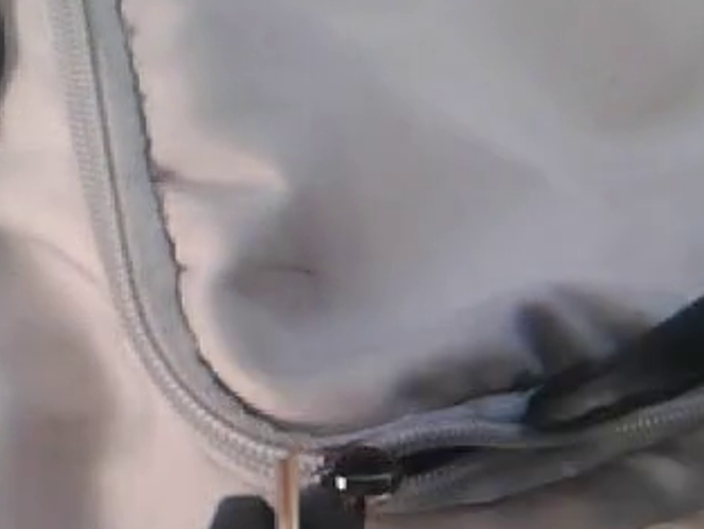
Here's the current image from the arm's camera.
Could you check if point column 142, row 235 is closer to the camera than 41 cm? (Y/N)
Y
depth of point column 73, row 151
20.1 cm
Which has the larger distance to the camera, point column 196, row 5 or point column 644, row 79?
point column 644, row 79
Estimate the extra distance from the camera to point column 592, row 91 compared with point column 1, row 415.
18.7 cm
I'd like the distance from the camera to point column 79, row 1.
19.8 cm
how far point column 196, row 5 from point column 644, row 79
20.9 cm
